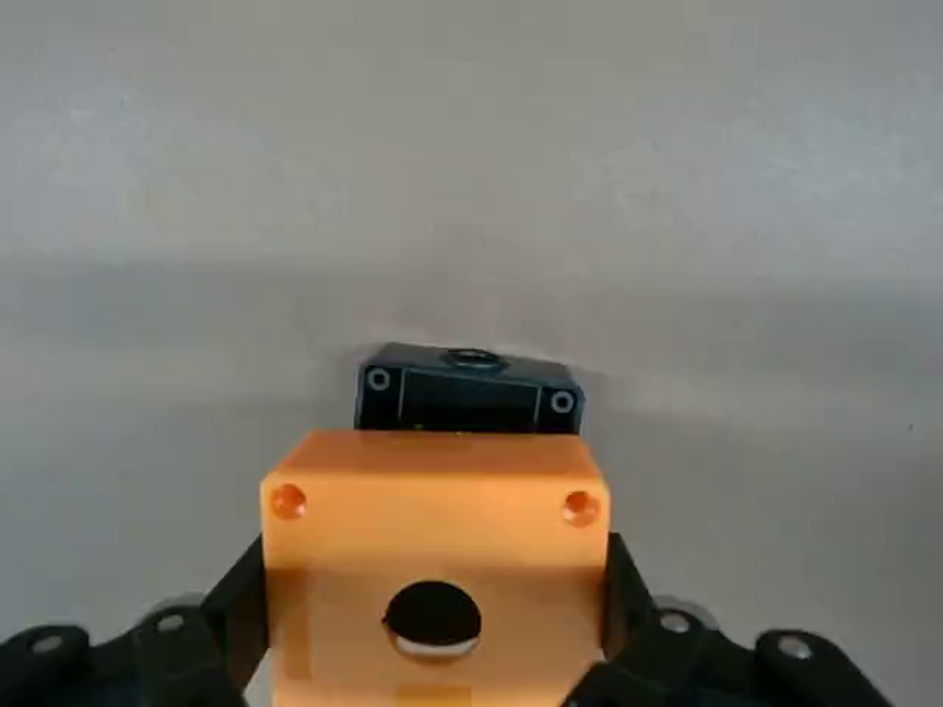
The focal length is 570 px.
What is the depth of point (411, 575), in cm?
12.6
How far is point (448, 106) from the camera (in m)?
0.19
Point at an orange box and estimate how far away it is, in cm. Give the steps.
Position in the image: (372, 514)
Edges: (267, 568), (603, 568)
Size in the image = 603 - 267 = 336 px
Real size: about 7.4 cm
Depth = focal length * real size / size in the image = 570 * 7.4 / 336 = 12.6 cm
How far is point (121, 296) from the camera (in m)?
0.20
